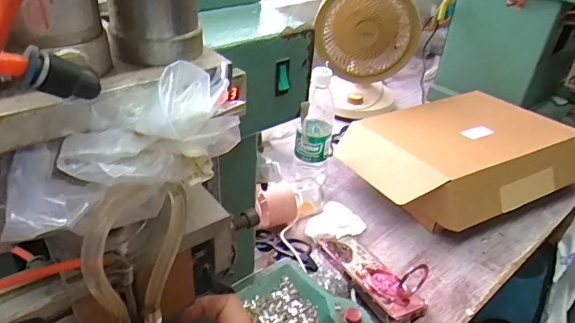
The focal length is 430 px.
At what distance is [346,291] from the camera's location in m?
0.598

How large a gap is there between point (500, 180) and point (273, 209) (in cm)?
40.0

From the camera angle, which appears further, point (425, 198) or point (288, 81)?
point (425, 198)

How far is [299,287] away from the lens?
1.768 feet

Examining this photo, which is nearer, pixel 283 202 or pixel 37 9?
pixel 37 9

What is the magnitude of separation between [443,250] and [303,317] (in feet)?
1.017

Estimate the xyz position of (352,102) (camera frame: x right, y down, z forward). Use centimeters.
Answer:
(15.9, -14.6, 104.5)

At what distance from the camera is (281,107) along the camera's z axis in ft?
1.193

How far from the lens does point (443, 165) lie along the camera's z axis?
3.462ft

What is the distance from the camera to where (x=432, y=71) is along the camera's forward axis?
1233 mm

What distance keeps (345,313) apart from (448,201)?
0.975 feet

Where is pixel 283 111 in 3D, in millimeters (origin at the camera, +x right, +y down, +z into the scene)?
(-4, -44, 368)

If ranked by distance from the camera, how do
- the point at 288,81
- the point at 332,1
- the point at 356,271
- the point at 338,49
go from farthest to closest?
1. the point at 338,49
2. the point at 332,1
3. the point at 356,271
4. the point at 288,81

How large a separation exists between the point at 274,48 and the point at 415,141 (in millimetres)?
800

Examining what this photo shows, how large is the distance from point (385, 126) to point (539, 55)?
0.362 metres

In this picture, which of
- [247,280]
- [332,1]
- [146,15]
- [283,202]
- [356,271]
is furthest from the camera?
[332,1]

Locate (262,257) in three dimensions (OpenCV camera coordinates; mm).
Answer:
(-37, 145, 641)

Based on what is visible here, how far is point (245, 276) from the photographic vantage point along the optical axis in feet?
1.772

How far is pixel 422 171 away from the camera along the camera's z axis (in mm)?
715

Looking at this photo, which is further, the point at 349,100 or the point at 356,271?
the point at 349,100

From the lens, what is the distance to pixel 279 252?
60.1cm

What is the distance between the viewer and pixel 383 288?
0.592 metres

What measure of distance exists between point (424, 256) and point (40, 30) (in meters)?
0.653
